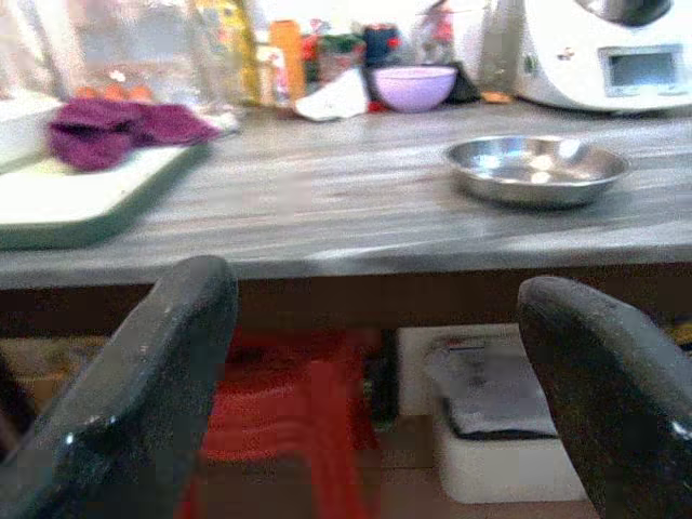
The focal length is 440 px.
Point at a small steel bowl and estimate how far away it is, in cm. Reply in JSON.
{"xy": [536, 172], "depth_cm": 42.6}
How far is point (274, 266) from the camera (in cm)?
31.7
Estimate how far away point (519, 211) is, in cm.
36.6
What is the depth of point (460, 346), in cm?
90.9
